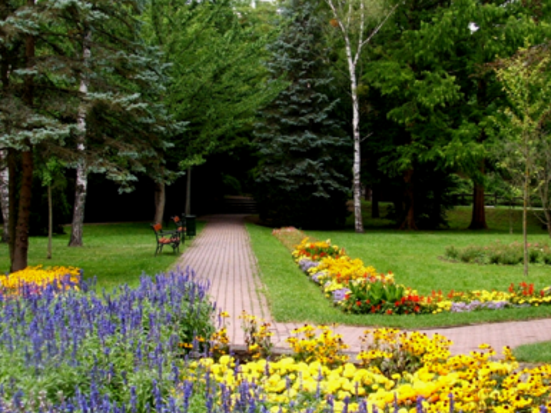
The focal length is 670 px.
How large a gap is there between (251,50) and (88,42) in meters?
14.6

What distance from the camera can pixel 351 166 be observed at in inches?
1176

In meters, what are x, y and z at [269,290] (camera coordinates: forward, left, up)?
(11.64, 0.09, -1.46)

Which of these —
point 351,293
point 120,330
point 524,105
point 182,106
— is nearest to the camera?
point 120,330

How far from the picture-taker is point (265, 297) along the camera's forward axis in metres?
10.9

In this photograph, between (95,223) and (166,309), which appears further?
(95,223)

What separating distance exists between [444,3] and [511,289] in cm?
2111

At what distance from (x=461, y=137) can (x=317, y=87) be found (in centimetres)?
658

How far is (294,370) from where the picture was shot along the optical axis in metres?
5.47

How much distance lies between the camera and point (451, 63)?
27.7 meters

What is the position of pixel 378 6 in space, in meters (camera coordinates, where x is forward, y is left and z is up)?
(25.48, -4.00, 7.77)

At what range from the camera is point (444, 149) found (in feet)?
84.9

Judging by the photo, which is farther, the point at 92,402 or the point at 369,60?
the point at 369,60

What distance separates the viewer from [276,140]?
2775 centimetres

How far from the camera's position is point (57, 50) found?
41.6 feet

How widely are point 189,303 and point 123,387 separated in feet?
8.58

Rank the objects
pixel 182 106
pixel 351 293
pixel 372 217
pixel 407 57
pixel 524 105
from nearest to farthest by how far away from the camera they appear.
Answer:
pixel 351 293 < pixel 524 105 < pixel 182 106 < pixel 407 57 < pixel 372 217

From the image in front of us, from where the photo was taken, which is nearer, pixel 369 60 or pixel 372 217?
pixel 369 60

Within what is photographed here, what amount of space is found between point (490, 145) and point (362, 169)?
275 inches

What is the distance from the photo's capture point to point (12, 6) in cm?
1207

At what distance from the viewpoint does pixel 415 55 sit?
26628mm

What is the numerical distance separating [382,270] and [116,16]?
25.1 ft

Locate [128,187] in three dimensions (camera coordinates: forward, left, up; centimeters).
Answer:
(1364, 297, 38)
